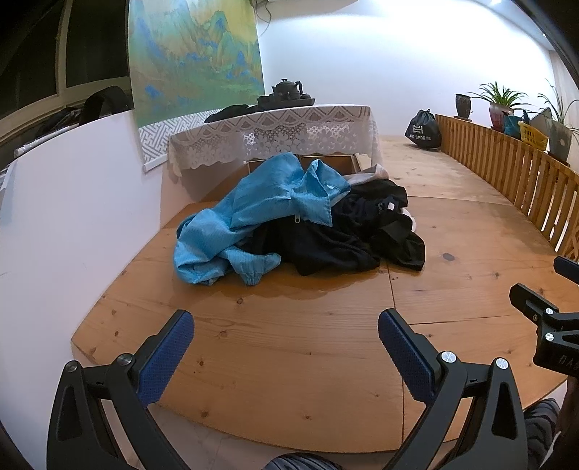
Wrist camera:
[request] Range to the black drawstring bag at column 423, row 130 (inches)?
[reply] It's 44.5 in away.
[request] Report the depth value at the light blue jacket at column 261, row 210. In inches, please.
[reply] Estimated at 16.2 in.
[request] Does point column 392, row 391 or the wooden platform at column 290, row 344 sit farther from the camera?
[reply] It would be the wooden platform at column 290, row 344.
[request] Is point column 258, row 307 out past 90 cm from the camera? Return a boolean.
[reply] false
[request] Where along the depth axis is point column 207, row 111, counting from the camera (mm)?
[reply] Roughly 880 mm.
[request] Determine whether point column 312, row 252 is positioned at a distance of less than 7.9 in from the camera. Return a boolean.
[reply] false
